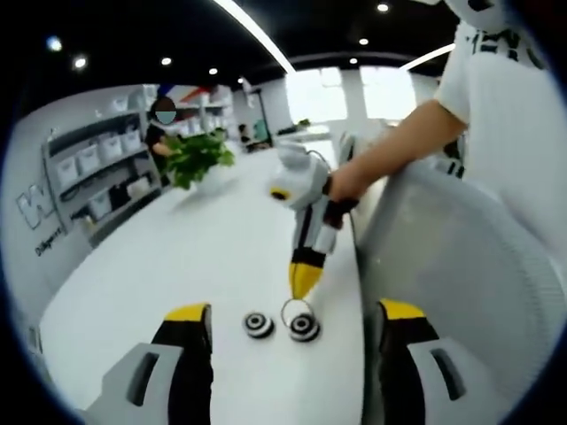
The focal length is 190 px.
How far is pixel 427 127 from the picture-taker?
0.660 feet

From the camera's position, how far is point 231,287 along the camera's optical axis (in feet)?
1.04

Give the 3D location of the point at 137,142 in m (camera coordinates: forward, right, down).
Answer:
(1.612, -1.868, -0.917)

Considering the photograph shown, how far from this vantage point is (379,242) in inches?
12.13

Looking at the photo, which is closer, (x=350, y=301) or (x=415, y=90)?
(x=350, y=301)

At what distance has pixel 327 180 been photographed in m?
0.26

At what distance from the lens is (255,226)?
0.50 m

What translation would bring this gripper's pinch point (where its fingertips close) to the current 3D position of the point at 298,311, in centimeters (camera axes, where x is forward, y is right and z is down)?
(14.1, 0.8, 8.1)

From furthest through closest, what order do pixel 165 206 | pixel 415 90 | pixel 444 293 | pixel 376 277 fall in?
pixel 415 90 > pixel 165 206 > pixel 376 277 > pixel 444 293

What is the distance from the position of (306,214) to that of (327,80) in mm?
5229

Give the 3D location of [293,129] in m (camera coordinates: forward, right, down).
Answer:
(3.496, 0.071, -1.765)

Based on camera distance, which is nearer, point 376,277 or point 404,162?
point 404,162

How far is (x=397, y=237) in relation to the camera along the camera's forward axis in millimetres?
266

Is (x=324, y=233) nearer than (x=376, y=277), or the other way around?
(x=324, y=233)

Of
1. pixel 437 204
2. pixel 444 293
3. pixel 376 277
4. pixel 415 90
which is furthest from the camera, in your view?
pixel 415 90

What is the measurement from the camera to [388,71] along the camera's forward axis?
3380 mm

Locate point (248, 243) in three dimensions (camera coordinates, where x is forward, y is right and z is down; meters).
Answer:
(0.435, -0.098, 0.060)

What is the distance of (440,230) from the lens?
0.18m

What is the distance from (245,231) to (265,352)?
0.33m

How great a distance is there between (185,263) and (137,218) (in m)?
0.73

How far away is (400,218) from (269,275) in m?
0.25

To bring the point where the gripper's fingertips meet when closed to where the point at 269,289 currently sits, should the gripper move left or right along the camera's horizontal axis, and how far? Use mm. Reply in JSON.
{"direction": "left", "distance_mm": 38}

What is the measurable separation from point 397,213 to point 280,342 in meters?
0.26

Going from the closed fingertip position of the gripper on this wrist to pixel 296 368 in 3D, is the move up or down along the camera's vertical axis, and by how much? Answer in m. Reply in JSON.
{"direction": "down", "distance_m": 0.127}

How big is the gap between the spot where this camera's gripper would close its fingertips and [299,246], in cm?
14.3

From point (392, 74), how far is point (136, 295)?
19.487 ft

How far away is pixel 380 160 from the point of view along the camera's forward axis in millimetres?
256
